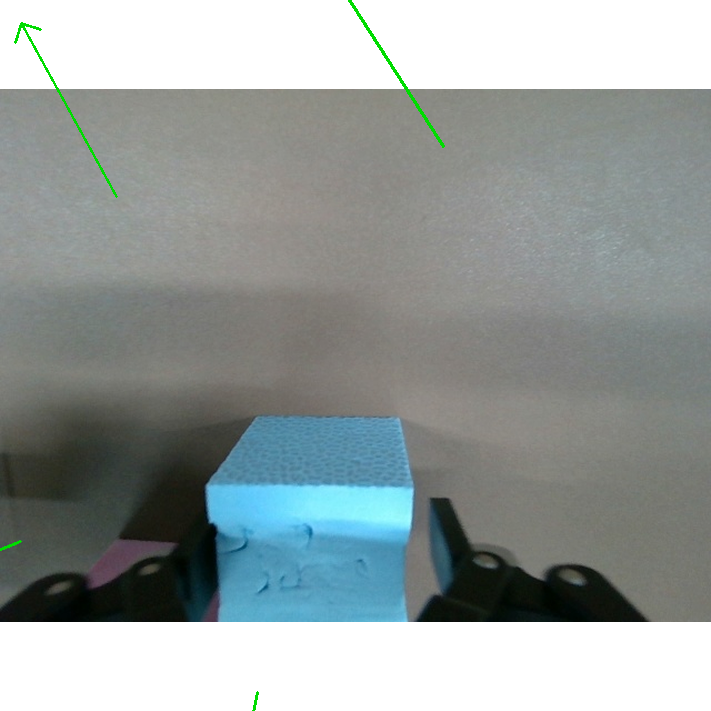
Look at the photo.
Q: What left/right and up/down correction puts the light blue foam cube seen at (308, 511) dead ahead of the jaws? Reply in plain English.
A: Roughly 0.003 m to the left and 0.023 m up.
